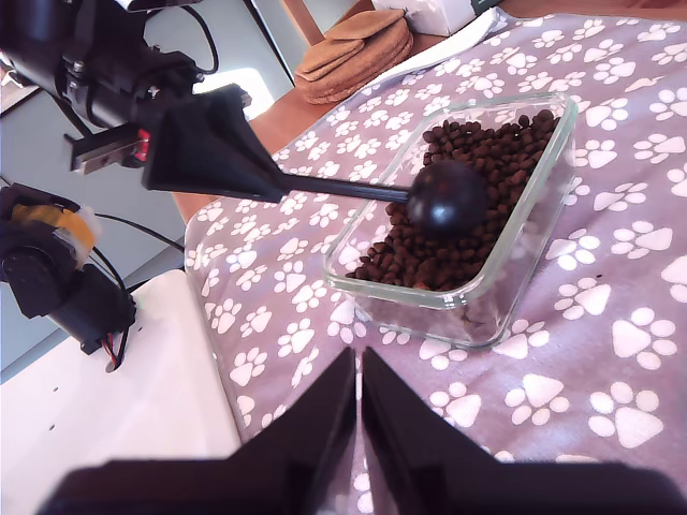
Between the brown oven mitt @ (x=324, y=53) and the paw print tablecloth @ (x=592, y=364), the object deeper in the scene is the brown oven mitt.
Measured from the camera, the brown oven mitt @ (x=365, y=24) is 71.1cm away.
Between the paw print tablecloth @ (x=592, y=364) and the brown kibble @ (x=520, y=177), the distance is 12.4cm.
